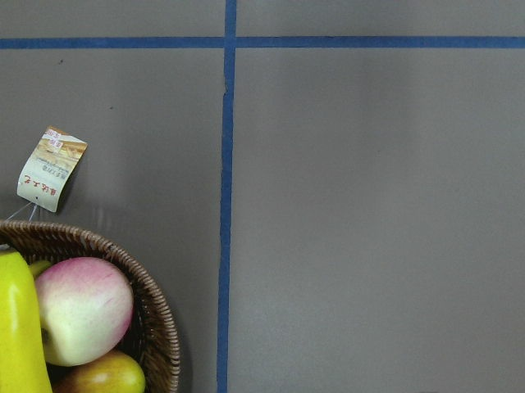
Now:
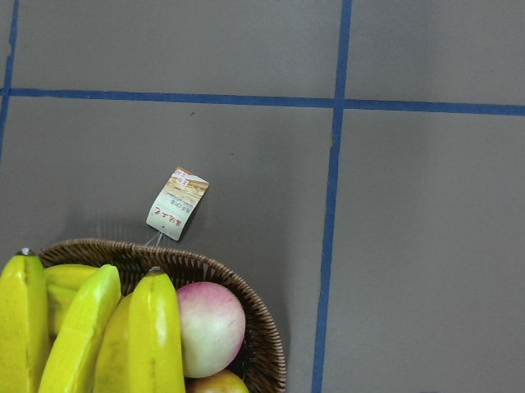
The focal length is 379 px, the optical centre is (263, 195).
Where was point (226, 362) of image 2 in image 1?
[108, 345]
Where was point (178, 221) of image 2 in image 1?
[52, 190]
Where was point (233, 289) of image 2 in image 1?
[116, 262]
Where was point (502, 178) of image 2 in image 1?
[409, 120]
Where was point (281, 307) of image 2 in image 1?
[179, 277]
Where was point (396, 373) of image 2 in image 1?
[305, 337]
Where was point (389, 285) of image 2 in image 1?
[294, 244]
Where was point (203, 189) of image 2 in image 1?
[80, 151]
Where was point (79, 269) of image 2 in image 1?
out of view
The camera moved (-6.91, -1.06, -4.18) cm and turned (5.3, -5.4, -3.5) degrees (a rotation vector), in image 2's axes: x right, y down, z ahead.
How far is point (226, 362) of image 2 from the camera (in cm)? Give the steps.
Same point in image 1: (108, 345)
Lens distortion: small
Without the rotation = (108, 345) rotated by (-5.3, 5.4, 3.5) degrees = (133, 372)
Disparity in x = 133 − 226 = -93 px
Pixels from centre = 133 − 263 = -130 px
Depth = (focal length × move right − pixels from centre × move ahead) / disparity = (379 × (-6.91) − (-130) × (-4.18)) / (-93) = (-2618.89 − 543.4) / (-93) = -3162.29 / (-93) = 34.0 cm
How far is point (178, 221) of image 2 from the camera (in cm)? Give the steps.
Same point in image 1: (52, 190)
Lens distortion: small
Without the rotation = (52, 190) rotated by (-5.3, 5.4, 3.5) degrees = (96, 213)
Disparity in x = 96 − 178 = -82 px
Pixels from centre = 96 − 263 = -167 px
Depth = (focal length × move right − pixels from centre × move ahead) / disparity = (379 × (-6.91) − (-167) × (-4.18)) / (-82) = (-2618.89 − 698.06) / (-82) = -3316.95 / (-82) = 40.5 cm
